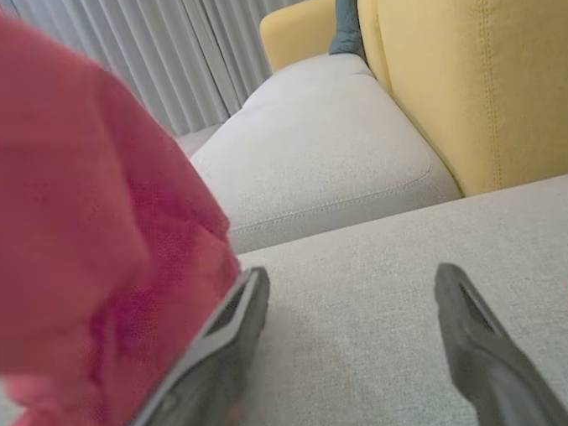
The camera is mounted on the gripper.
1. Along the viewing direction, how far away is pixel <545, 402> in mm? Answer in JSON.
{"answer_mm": 60}
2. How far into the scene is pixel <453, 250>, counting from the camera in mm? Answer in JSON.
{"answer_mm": 291}
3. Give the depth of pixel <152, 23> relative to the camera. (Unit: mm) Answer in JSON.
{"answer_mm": 3546}
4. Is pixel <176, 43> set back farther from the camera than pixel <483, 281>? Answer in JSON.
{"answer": true}
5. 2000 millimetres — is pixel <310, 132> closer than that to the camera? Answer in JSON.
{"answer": true}
